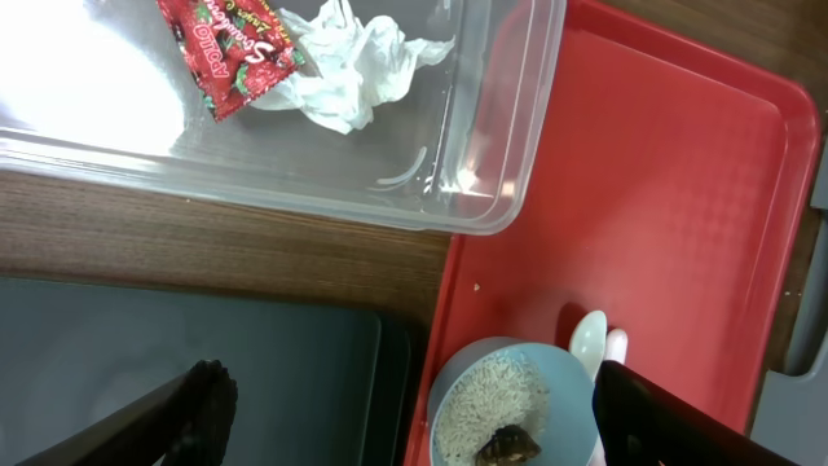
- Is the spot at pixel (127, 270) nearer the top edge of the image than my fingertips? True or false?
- True.
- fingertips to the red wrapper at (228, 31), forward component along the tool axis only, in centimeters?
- About 16.5 centimeters.
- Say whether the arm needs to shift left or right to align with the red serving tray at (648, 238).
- Right.
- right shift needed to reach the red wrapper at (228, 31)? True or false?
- False.
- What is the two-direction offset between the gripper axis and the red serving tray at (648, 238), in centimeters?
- 18.4 centimeters right / 7.5 centimeters down.
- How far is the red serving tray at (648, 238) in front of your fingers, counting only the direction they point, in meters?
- About 0.222 meters.
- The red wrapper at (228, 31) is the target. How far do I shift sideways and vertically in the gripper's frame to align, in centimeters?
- 9.5 centimeters left / 7.2 centimeters up.
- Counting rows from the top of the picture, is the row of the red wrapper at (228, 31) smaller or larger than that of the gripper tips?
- Smaller.
